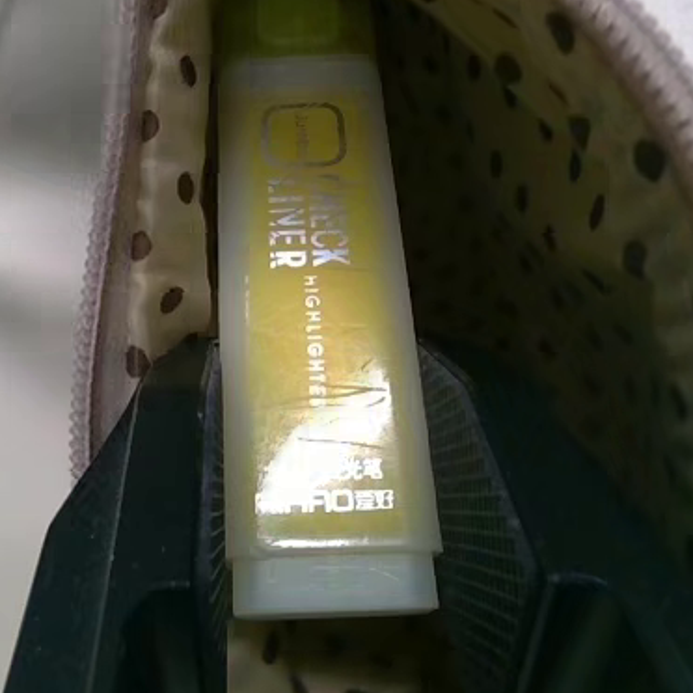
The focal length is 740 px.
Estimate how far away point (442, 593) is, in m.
0.08
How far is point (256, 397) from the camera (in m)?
0.08
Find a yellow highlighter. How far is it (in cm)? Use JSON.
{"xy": [330, 494], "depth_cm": 7.7}
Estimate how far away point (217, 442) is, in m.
0.08
